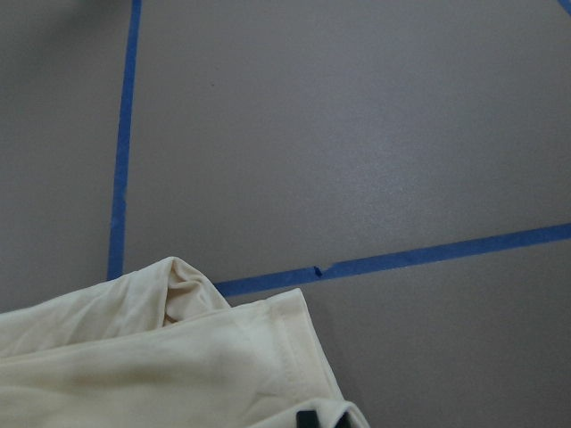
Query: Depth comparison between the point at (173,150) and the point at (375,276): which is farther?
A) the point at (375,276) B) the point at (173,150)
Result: B)
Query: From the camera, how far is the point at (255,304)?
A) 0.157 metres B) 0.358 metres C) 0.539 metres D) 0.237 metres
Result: D)
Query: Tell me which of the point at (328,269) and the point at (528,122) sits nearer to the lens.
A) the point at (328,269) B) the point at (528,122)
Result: A)
